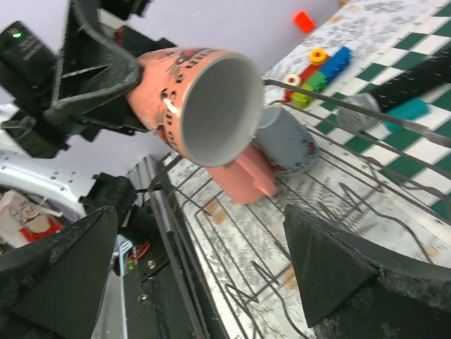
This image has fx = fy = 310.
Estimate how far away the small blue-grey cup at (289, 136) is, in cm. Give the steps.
Physical size ≈ 6.1 cm
Opposite edges: (265, 154), (303, 126)
Apparent size = sqrt((303 - 265)^2 + (154 - 126)^2) = 47 px
Depth = focal length * physical size / apparent size = 310 * 6.1 / 47 = 40.2 cm
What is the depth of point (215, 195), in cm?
54.7
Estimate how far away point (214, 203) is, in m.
0.537
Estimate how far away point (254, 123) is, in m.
0.197
